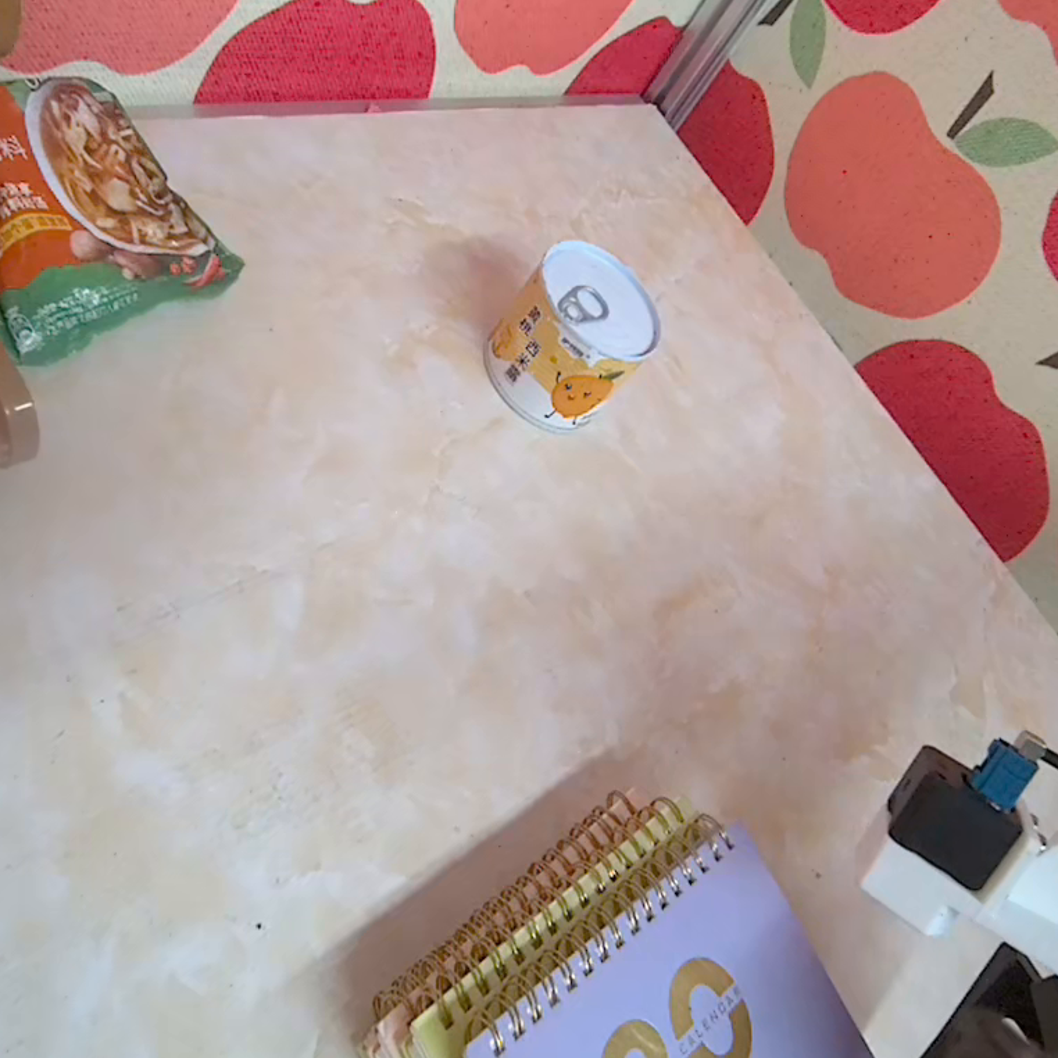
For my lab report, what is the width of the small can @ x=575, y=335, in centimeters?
~9.5 cm
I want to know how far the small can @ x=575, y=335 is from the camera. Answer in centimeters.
~46.5 cm
